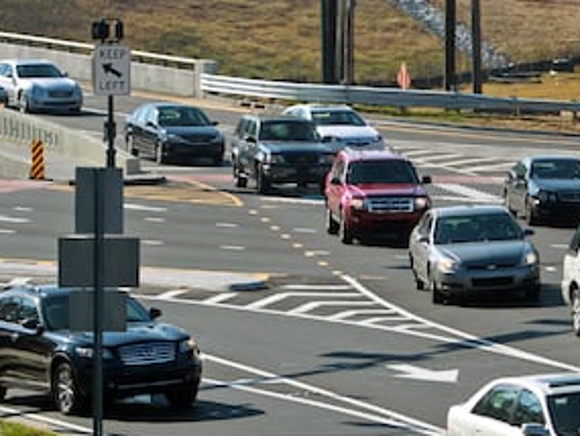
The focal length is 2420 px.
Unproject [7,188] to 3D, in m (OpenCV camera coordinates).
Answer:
(-6.89, -0.72, 59.45)

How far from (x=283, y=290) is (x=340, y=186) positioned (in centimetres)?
667

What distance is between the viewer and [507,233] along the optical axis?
38018 millimetres

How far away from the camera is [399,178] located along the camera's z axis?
46708 millimetres

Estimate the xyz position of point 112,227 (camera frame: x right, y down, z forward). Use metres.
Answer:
(-1.41, 0.07, 19.40)

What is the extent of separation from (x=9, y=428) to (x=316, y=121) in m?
34.2

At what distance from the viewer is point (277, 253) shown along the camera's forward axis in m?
46.1

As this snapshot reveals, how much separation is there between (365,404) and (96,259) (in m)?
10.0

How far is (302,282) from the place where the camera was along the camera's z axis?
41800 millimetres

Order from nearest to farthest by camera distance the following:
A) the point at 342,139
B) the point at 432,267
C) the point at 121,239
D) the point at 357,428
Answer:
the point at 121,239 → the point at 357,428 → the point at 432,267 → the point at 342,139

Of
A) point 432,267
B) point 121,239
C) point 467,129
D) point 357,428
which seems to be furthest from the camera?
point 467,129

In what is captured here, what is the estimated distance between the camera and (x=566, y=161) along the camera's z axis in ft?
162

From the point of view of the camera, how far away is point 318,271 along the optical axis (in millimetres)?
43071

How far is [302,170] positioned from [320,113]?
15.3 ft

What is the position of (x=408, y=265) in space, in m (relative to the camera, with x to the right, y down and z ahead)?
(2.13, 0.86, 43.70)

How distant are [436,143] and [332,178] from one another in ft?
71.3

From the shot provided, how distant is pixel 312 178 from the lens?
185ft

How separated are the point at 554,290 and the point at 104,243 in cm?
2102

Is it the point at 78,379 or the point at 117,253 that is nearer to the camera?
the point at 117,253

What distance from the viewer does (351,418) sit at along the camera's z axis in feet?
90.9

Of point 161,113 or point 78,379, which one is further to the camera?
point 161,113

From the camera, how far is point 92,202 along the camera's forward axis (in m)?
19.3

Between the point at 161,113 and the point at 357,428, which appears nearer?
the point at 357,428
